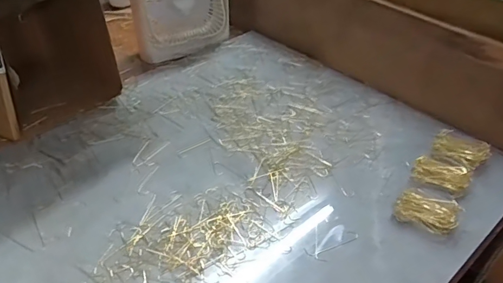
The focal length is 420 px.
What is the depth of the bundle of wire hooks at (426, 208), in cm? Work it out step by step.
Edge pixels: (393, 204), (458, 224)
Physical span ≈ 8.4 cm
Span in pixels = sqrt((458 - 393)^2 + (224 - 204)^2) = 68 px
Depth = focal length * physical span / span in pixels = 420 * 8.4 / 68 = 51.9 cm
